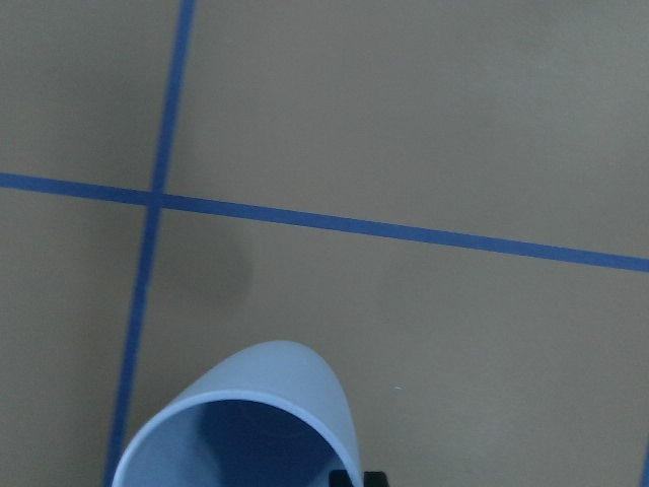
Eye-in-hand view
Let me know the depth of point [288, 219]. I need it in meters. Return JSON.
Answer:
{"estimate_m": 0.331}
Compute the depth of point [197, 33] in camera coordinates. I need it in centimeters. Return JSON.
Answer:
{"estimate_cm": 32.2}
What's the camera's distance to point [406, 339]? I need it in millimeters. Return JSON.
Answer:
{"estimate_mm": 340}
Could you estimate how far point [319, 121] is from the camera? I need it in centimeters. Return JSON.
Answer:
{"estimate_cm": 33.0}
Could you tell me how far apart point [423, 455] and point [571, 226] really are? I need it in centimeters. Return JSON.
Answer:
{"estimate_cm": 19.9}
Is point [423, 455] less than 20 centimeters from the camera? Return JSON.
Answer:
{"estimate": false}
